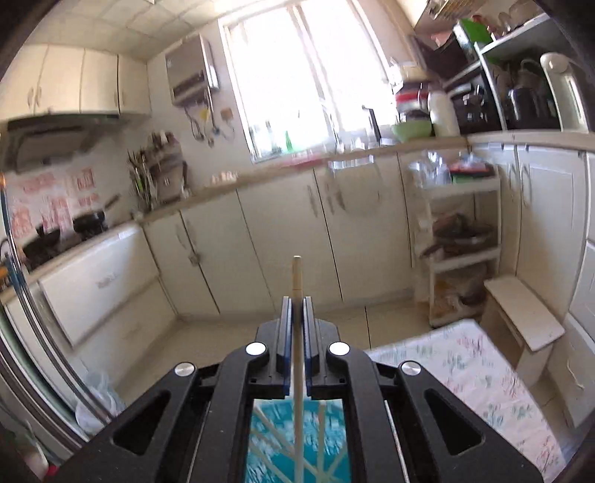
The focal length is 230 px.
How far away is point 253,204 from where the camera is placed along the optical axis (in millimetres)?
1031

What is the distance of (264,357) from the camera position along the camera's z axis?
2.89 inches

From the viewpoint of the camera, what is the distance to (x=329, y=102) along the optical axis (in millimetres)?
1292

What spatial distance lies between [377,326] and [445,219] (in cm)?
57.2

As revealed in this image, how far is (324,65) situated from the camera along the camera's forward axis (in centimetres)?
119.0

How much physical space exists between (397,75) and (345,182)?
0.873 meters

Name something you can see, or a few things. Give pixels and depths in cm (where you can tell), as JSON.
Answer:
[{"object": "single wooden chopstick", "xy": [296, 275]}, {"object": "kitchen window", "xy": [298, 74]}, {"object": "cabinets", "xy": [283, 242], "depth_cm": 107.1}, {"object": "teal basket", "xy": [310, 434]}]

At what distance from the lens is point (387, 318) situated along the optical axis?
1.010 metres

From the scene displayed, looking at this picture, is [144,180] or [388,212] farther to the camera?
[144,180]

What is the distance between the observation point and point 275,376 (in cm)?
6.7

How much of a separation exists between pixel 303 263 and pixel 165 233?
81.4 cm

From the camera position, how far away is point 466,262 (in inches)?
27.03

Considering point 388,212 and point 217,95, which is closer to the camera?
point 388,212

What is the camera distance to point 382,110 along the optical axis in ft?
4.045

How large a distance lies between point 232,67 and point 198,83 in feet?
0.990

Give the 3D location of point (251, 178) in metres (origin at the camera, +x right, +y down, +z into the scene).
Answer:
(-0.209, -0.319, 0.989)

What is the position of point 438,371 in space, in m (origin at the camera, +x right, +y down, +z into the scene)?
(0.220, 0.191, 0.268)

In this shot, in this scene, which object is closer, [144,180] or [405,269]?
[405,269]
